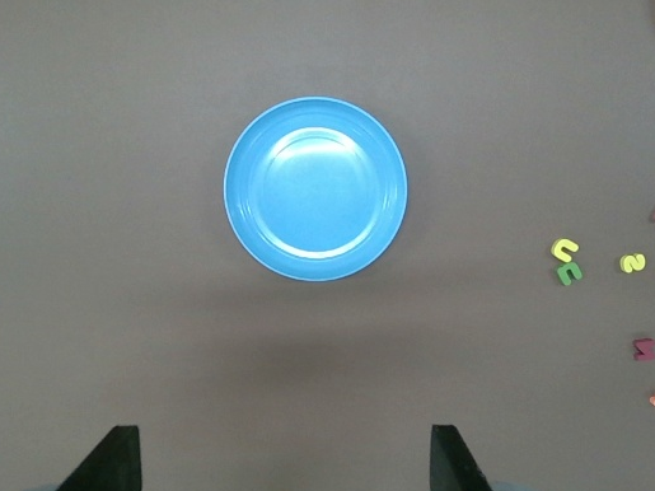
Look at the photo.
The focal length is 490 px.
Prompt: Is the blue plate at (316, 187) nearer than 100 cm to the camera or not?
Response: yep

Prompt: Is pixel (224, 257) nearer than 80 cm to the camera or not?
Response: yep

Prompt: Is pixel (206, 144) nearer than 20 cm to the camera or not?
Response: nope

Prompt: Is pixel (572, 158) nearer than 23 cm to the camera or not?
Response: nope

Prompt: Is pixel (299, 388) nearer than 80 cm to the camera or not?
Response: yep

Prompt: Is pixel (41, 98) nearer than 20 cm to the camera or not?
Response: nope

